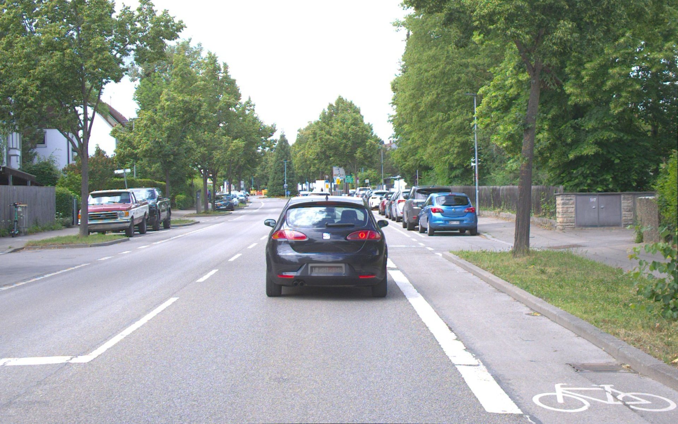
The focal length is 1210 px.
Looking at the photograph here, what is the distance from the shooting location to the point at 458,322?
1423 centimetres

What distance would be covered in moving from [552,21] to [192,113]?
4224cm

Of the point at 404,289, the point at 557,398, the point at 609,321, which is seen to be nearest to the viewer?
the point at 557,398

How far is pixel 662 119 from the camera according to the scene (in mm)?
40235

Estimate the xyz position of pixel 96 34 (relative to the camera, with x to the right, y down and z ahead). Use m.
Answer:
(-7.87, -5.66, 39.70)

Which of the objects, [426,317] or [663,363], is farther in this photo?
[426,317]

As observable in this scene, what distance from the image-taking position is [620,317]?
13808 mm

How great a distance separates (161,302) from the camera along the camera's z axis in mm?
16392

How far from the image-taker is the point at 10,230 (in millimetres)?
44087

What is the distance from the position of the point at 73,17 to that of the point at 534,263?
21.9 m

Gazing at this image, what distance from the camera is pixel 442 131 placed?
214ft

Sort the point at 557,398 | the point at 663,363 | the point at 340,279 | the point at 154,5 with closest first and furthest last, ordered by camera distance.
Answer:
the point at 557,398
the point at 663,363
the point at 340,279
the point at 154,5

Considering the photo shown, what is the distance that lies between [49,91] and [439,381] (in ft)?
102

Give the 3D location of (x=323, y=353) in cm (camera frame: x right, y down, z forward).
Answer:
(-13, 136, 1144)

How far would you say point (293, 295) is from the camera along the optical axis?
1745 centimetres

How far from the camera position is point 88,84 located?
3971 cm

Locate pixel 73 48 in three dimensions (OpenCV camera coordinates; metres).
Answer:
(-8.66, -5.18, 39.73)

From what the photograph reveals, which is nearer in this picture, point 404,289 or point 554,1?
point 404,289

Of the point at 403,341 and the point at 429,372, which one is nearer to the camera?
the point at 429,372

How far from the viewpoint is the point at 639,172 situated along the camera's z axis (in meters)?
40.8

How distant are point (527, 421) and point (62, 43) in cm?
3356

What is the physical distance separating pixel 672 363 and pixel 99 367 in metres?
4.84

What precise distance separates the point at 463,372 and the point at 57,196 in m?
43.6
